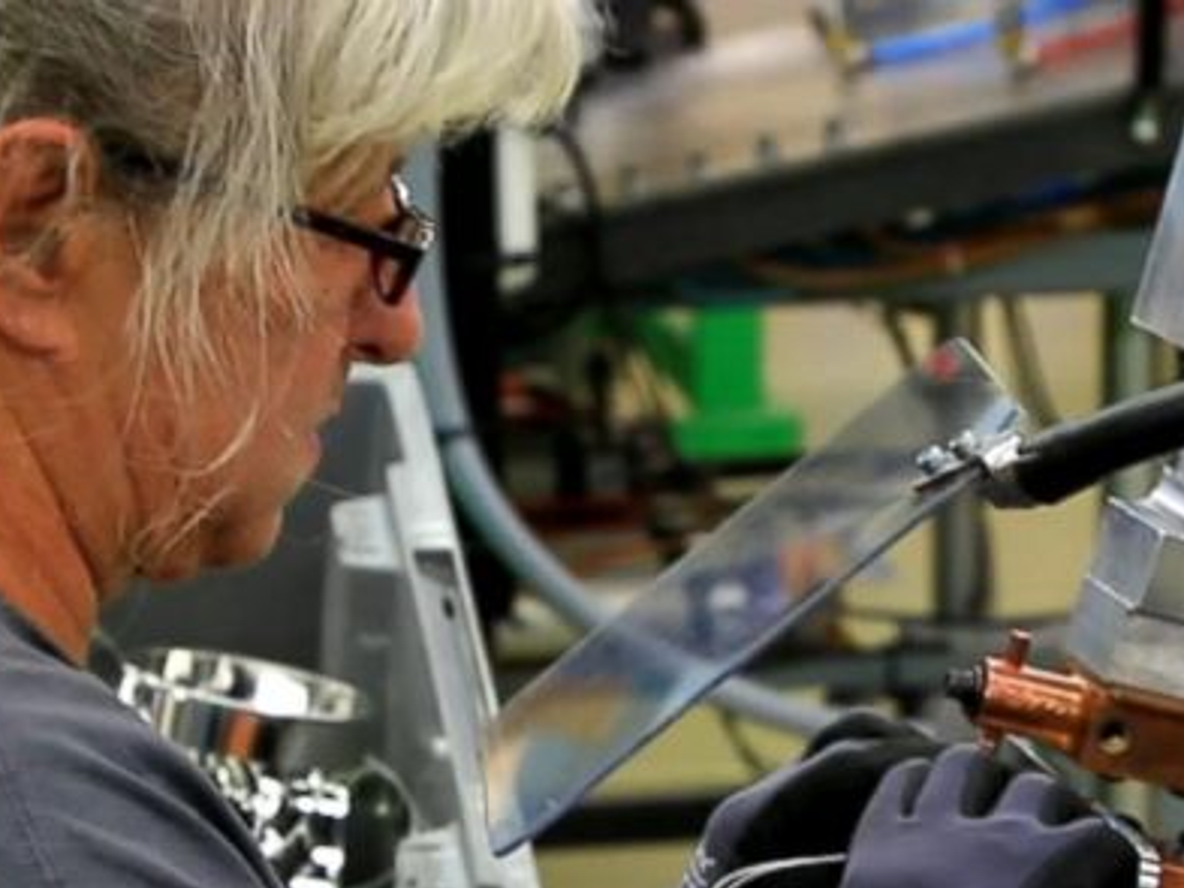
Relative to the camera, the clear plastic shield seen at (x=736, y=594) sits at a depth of 1.78 meters.
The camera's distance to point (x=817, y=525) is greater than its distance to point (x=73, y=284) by 0.30 meters.
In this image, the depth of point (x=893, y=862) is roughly 1.61 meters.
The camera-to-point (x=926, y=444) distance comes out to 1.73 meters.
